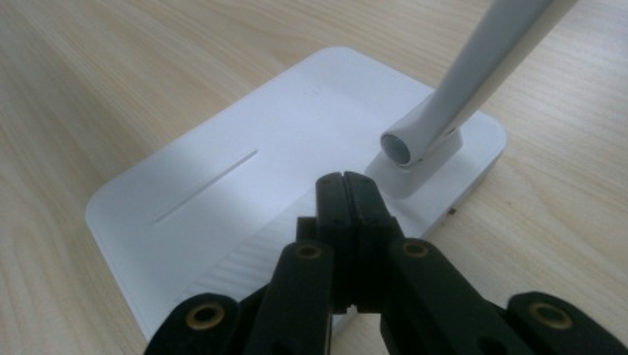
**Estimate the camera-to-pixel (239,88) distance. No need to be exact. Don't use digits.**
twenty-one centimetres

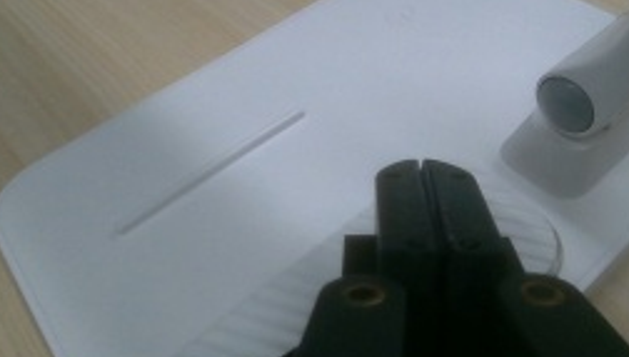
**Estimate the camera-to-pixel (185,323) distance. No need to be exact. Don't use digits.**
twelve centimetres

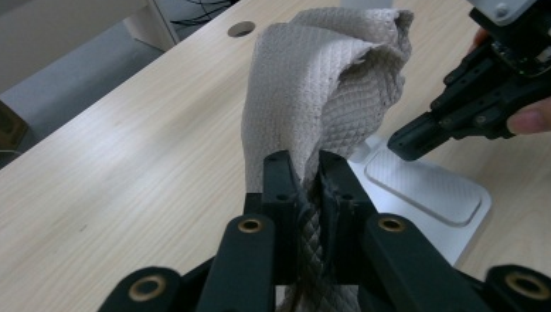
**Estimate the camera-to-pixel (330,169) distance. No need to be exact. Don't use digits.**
nine centimetres

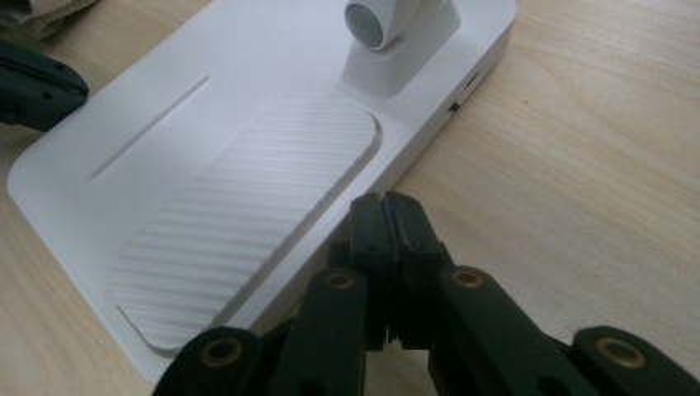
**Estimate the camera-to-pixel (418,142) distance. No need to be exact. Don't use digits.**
eleven centimetres

